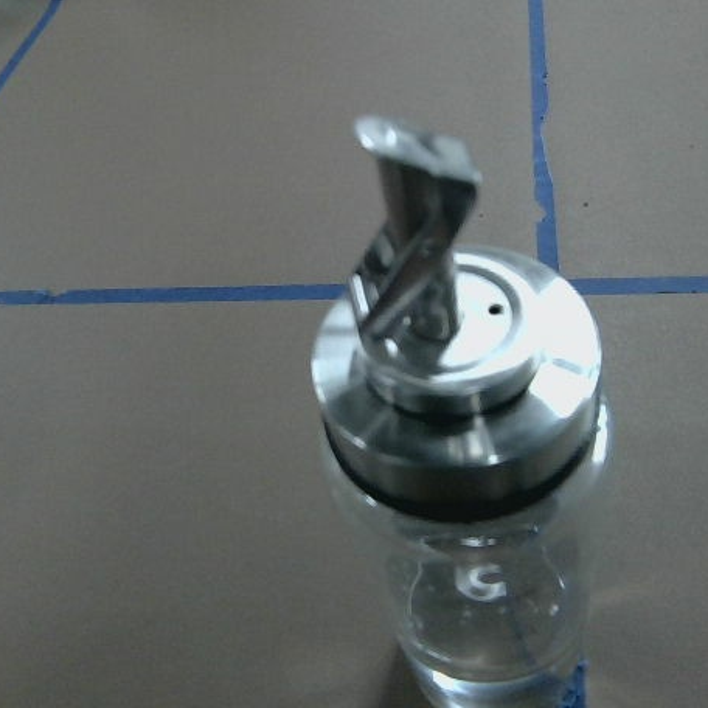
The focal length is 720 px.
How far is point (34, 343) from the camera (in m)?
0.369
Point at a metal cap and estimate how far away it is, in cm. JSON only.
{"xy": [460, 393], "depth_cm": 11.5}
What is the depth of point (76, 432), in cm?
33.2
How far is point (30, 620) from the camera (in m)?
0.278
